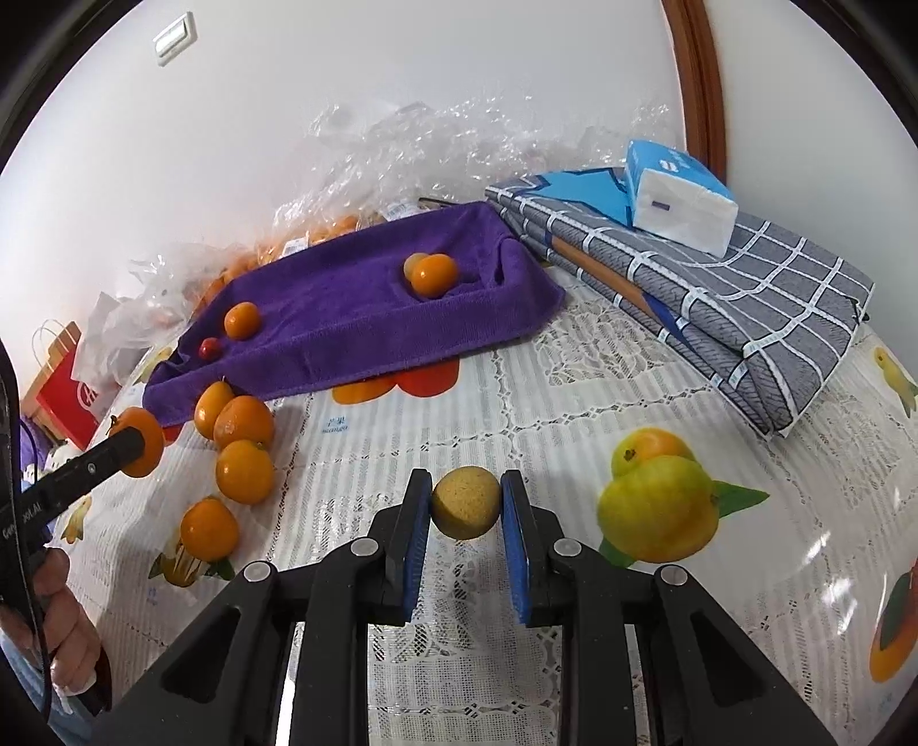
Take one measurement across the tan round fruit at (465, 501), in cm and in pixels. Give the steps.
Actual span ≈ 2.4 cm
Edges: (465, 466), (465, 539)
Span in pixels = 539 - 466 = 73 px
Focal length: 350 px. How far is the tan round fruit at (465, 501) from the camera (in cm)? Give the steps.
Depth = focal length * actual span / span in pixels = 350 * 2.4 / 73 = 11.5 cm
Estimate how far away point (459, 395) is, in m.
0.19
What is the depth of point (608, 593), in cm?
6.1
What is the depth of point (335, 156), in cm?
40.8
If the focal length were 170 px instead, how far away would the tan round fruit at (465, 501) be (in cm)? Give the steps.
Depth = focal length * actual span / span in pixels = 170 * 2.4 / 73 = 5.6 cm
